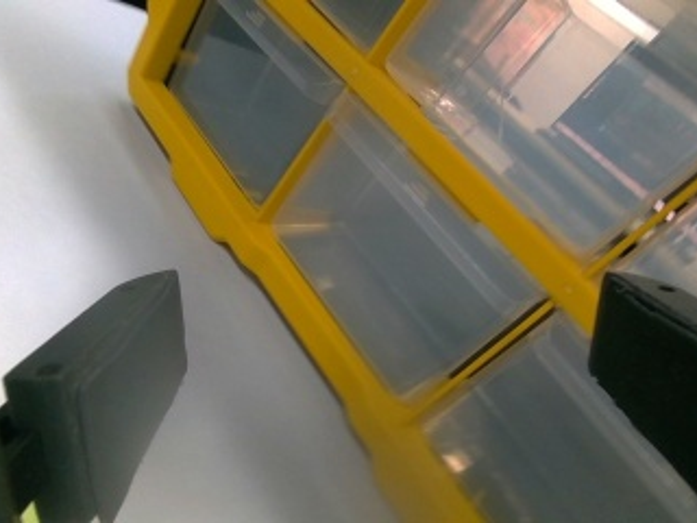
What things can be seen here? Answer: Yellow frame, clear plastic compartments, pale surface, dark gripper fingers
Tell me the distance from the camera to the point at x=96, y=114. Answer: Somewhere near 265 millimeters.
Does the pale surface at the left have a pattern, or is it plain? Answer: It looks plain, with only soft shading across it.
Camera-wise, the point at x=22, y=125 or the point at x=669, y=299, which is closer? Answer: Looks like the point at x=669, y=299.
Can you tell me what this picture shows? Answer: A tilted close-up of a yellow-framed unit with clear plastic compartments against a pale surface, with dark gripper fingers at the left and right edges.
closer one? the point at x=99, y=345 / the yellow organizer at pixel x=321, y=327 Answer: The point at x=99, y=345 is closer.
